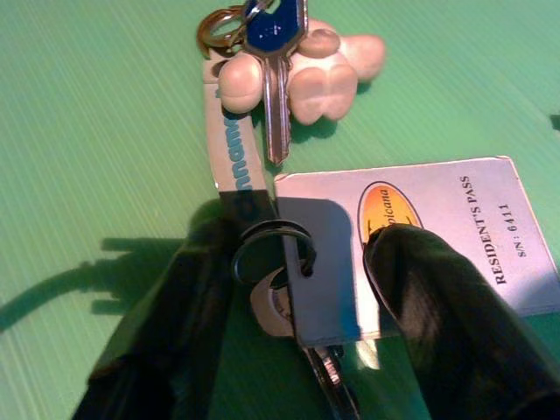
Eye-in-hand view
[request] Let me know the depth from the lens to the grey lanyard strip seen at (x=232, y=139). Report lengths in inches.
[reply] 4.7 in
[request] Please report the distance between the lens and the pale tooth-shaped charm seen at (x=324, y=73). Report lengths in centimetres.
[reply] 11.2 cm
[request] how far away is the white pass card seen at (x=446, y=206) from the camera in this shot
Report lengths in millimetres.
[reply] 115 mm
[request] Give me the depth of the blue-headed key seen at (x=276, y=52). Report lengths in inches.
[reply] 4.4 in
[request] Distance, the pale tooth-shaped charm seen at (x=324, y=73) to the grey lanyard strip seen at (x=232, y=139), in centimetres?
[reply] 3.6 cm
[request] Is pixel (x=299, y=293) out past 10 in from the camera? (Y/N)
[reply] N
